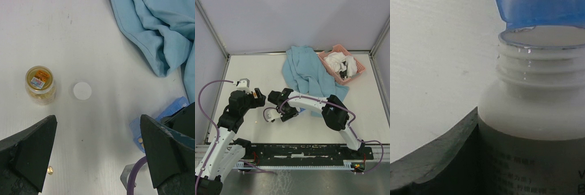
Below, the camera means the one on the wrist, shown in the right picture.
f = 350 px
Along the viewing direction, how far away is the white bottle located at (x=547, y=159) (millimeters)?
98 millimeters.
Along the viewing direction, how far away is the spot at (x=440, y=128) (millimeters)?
247 millimeters.
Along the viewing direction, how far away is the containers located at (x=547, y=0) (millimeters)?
123 millimeters.
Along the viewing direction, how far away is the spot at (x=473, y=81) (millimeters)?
200 millimeters.
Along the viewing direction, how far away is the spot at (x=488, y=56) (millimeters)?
181 millimeters.
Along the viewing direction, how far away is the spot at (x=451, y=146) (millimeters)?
103 millimeters.
